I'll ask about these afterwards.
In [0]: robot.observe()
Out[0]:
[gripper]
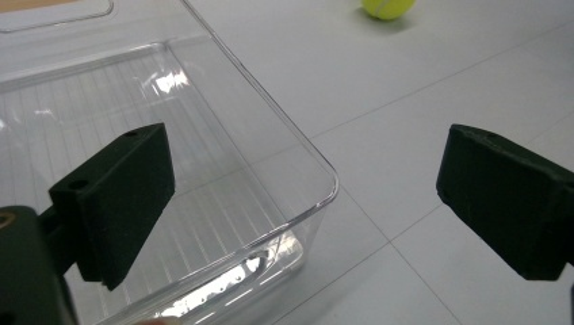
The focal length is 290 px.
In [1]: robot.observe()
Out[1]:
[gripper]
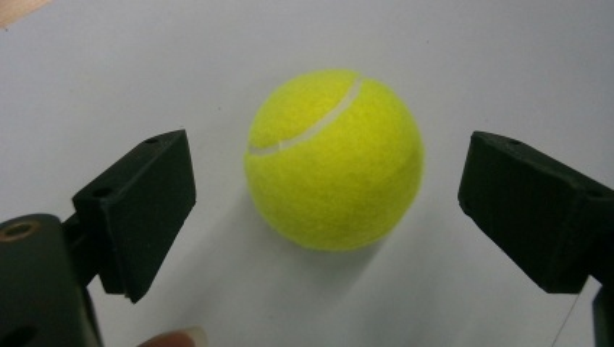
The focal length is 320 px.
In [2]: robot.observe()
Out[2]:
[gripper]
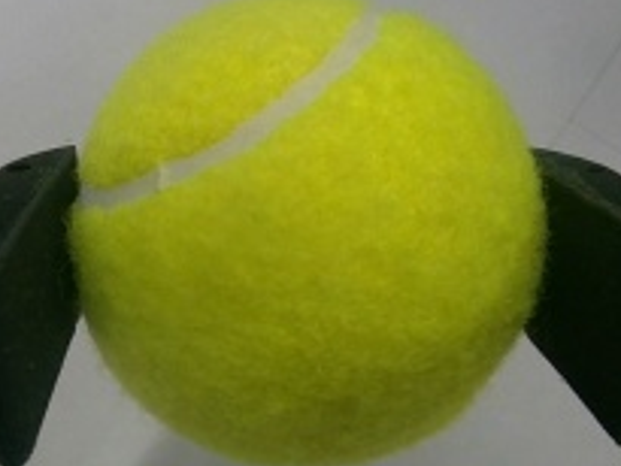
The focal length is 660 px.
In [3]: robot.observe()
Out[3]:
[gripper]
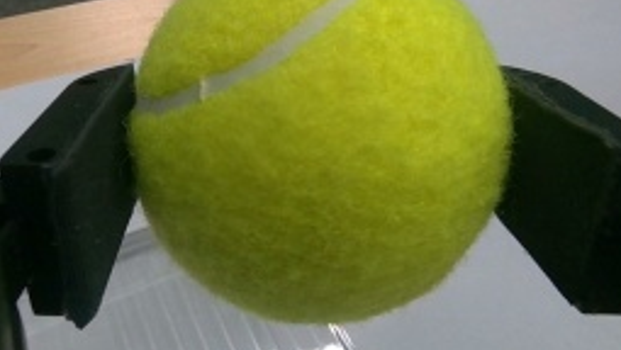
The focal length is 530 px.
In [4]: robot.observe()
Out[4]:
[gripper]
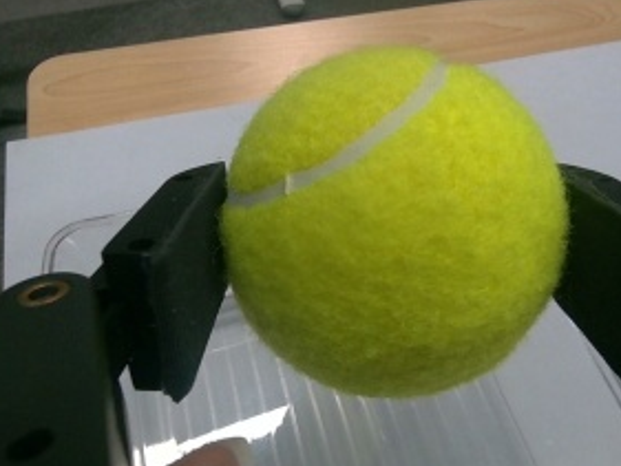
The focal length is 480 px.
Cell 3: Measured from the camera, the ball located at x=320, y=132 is 6.4 cm away.
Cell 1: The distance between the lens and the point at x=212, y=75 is 16.4 cm.
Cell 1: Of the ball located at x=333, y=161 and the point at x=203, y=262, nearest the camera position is the ball located at x=333, y=161.
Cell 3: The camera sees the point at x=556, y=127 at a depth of 8.6 cm.
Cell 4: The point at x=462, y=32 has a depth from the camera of 38.2 cm.
